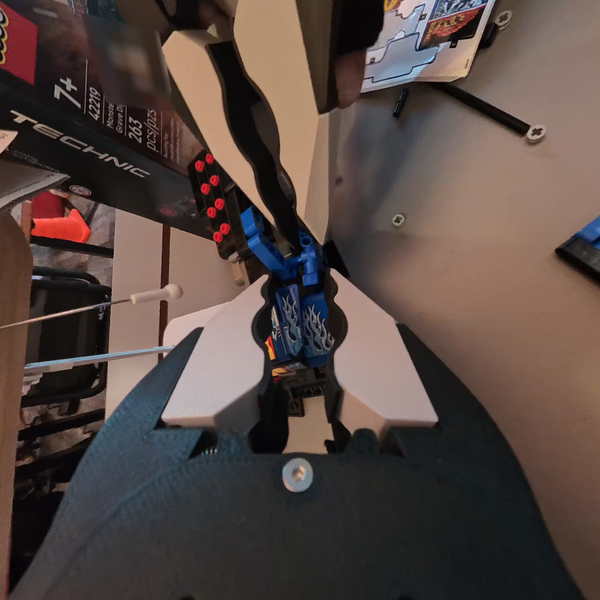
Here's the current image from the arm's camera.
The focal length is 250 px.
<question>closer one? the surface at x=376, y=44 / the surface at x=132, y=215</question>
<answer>the surface at x=376, y=44</answer>
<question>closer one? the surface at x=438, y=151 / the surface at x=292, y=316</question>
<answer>the surface at x=292, y=316</answer>
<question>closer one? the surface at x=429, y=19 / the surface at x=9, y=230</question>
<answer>the surface at x=9, y=230</answer>
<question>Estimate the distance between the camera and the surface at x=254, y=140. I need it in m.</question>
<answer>0.12 meters</answer>
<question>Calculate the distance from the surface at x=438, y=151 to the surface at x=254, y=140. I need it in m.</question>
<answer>0.12 meters</answer>
